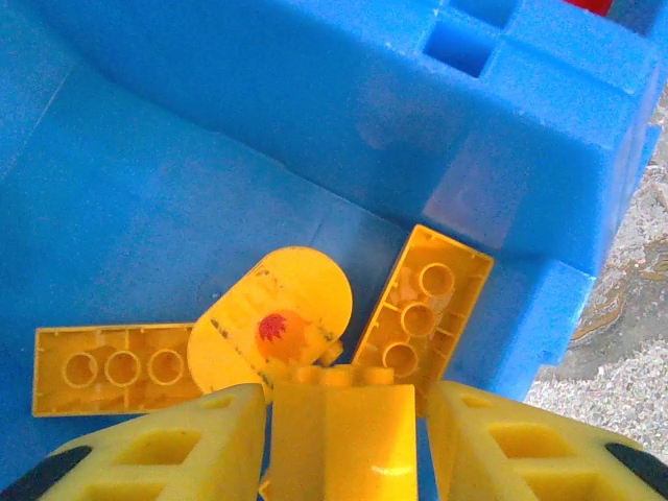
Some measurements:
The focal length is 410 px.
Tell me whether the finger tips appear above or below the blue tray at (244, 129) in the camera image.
Below

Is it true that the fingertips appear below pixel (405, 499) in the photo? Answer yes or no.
No

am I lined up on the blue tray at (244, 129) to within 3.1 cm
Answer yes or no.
No

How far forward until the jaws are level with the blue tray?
Roughly 9.4 cm

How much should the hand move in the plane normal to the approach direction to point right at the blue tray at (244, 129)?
3.9 cm to the left and 4.6 cm up

